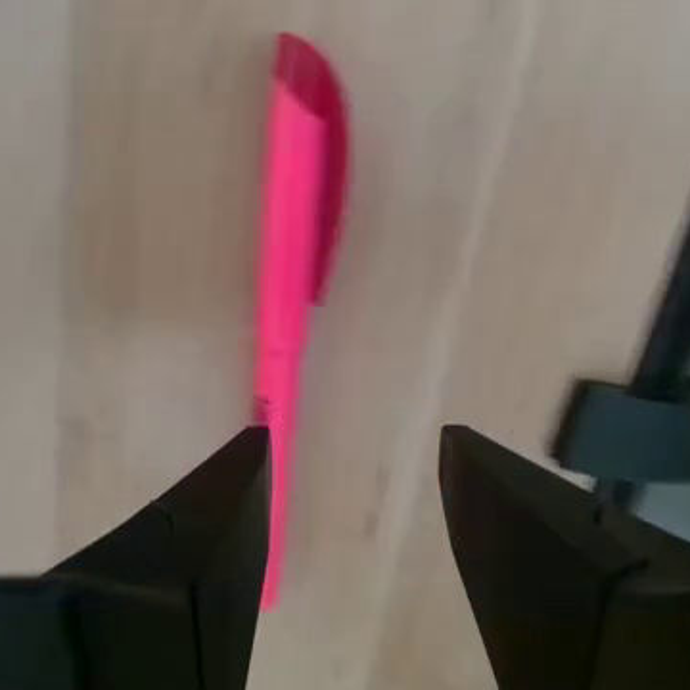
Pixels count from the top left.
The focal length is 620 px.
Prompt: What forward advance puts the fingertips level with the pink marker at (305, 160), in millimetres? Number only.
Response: 32

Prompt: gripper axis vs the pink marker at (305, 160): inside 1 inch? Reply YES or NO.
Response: NO

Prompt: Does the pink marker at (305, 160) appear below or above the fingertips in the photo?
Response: above

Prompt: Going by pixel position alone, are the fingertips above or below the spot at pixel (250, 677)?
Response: above

